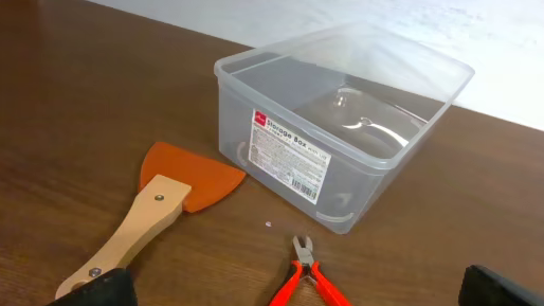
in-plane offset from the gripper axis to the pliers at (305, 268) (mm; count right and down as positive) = (4, 124)
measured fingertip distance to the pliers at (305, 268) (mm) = 187
